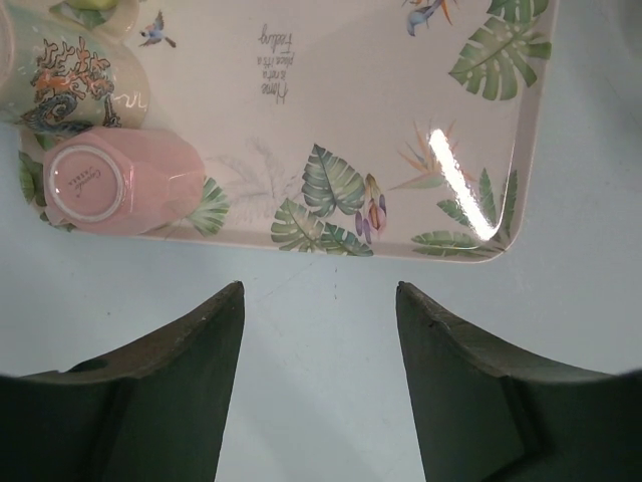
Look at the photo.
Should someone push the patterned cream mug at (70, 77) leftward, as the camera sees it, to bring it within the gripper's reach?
No.

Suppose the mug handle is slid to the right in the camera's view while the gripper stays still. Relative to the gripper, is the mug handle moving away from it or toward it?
Toward it.

